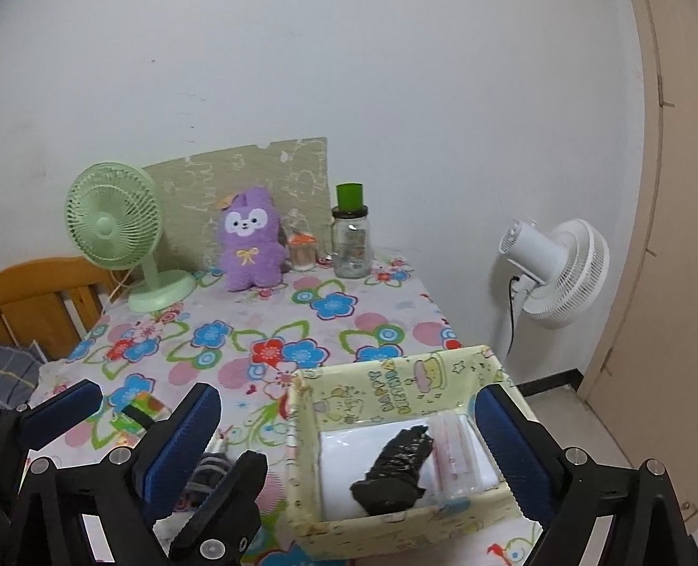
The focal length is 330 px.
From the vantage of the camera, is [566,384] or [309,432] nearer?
[309,432]

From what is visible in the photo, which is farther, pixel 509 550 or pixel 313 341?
pixel 313 341

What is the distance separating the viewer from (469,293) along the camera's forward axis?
0.889 meters

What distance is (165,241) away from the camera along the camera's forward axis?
0.717 metres

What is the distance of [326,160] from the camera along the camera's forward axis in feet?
2.266

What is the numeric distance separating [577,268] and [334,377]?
613 mm

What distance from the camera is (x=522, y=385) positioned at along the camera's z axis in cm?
115.5

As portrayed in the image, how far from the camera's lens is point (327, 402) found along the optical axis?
0.297 meters

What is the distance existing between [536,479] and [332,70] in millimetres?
744

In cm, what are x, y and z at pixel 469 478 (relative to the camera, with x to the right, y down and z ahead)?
(11.0, 17.5, 23.9)

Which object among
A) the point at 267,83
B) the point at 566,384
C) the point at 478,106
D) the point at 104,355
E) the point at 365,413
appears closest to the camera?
the point at 365,413

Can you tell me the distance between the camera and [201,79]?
0.561 meters

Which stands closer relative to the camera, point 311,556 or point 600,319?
point 311,556

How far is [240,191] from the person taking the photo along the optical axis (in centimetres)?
69.5

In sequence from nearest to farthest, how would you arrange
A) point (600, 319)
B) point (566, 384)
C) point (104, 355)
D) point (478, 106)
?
point (104, 355), point (478, 106), point (600, 319), point (566, 384)

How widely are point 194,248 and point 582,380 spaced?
1.564 metres

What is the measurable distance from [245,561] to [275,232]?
585 millimetres

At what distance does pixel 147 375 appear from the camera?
1.359 feet

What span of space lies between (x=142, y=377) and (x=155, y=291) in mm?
271

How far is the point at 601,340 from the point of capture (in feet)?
3.314

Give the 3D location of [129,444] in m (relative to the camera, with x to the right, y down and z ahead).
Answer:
(-0.236, 0.170, 0.258)

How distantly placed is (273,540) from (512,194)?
0.880 metres

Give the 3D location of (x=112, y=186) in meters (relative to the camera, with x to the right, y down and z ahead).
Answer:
(-0.406, -0.172, 0.434)
